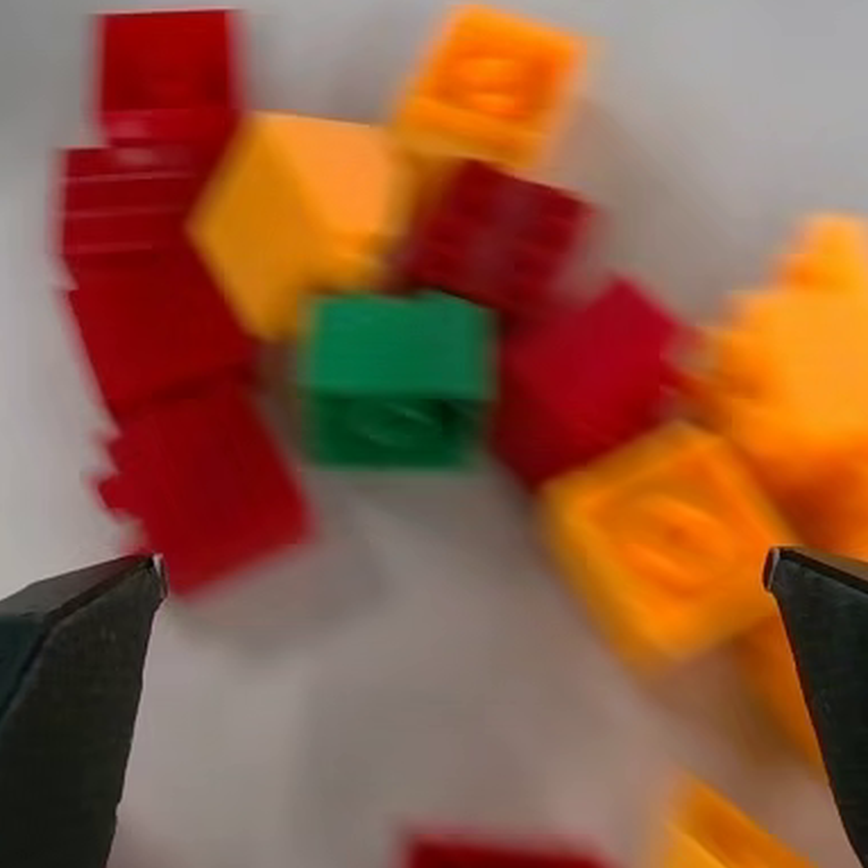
Input: How wide should I open the fingers to get around the green block at (x=393, y=370)?
Output: Approx. 32 mm.
